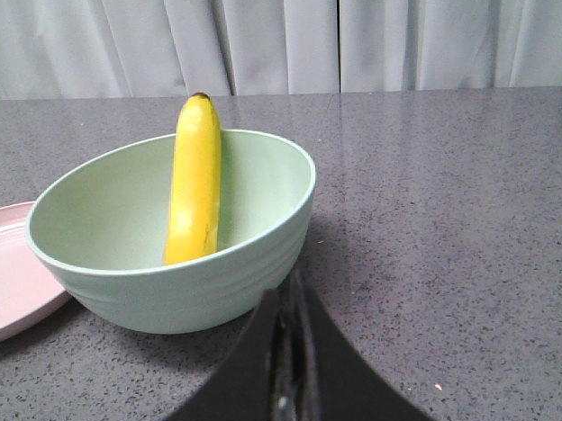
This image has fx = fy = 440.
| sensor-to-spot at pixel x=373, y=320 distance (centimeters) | 32.0 |
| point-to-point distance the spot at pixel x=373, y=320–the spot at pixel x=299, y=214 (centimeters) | 10.4 |
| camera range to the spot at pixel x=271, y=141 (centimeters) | 37.4 |
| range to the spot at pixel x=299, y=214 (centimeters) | 27.5 |
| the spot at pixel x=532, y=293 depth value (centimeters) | 32.6 |
